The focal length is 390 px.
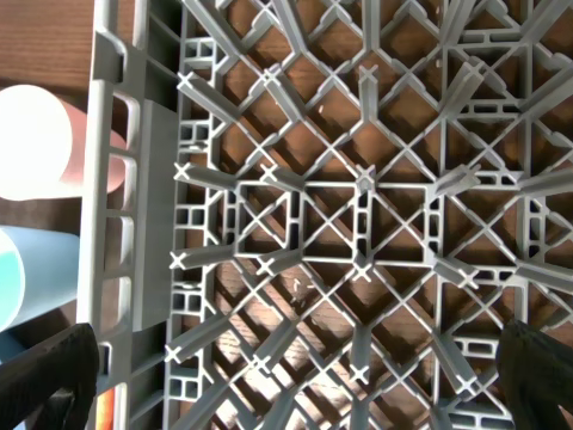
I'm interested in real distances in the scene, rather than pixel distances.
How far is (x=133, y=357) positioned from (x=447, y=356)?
207 millimetres

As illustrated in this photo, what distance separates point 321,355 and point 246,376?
6.3 centimetres

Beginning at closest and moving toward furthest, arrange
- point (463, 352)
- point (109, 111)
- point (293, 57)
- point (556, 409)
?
point (556, 409)
point (109, 111)
point (463, 352)
point (293, 57)

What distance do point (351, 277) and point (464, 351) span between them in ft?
0.300

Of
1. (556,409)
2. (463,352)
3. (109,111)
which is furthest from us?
(463,352)

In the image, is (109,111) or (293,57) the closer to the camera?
(109,111)

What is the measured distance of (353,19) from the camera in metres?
0.289

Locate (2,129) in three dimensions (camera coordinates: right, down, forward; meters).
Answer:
(-0.190, -0.057, 0.265)

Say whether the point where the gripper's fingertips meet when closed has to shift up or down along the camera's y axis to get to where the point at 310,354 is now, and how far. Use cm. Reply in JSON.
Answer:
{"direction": "down", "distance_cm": 6.5}

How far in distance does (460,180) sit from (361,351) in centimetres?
11.3

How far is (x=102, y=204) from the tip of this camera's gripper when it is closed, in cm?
18.4

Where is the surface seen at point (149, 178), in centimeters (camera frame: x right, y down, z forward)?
(-9.8, -2.6, 28.1)

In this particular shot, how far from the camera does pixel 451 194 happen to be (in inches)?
9.99

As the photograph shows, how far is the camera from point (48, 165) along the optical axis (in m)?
0.256

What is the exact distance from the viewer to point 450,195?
261 millimetres

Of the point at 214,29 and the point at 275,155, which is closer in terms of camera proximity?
the point at 214,29

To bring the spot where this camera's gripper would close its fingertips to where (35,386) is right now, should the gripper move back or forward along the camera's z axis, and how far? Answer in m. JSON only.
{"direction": "back", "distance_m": 0.024}

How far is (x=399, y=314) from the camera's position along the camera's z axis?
0.280 meters

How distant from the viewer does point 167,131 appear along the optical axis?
0.973 feet

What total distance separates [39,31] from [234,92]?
0.207 metres

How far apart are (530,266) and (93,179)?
0.276m

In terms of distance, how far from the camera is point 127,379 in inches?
10.37

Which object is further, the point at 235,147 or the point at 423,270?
the point at 235,147

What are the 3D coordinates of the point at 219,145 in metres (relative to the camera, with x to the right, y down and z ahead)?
(-0.054, -0.056, 0.313)

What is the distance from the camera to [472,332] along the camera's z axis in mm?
264

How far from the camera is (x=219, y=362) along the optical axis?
31.4 cm

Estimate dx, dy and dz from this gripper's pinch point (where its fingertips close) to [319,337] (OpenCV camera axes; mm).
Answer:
(22, 59, 201)
